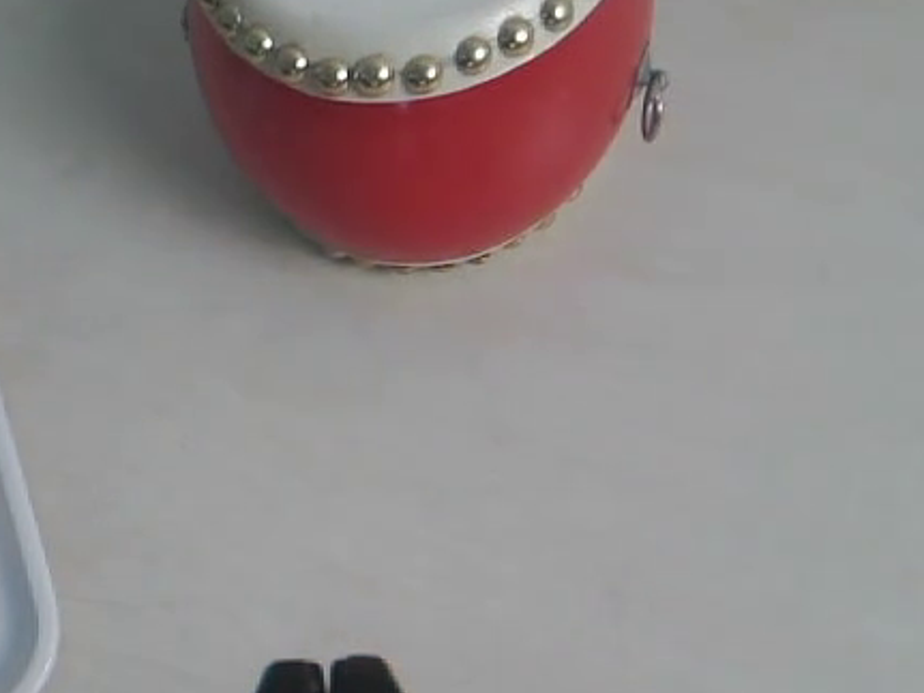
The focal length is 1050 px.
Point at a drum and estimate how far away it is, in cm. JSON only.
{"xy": [421, 116], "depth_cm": 27.6}
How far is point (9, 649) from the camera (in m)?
0.335
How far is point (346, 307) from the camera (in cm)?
36.0
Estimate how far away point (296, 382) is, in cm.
35.3
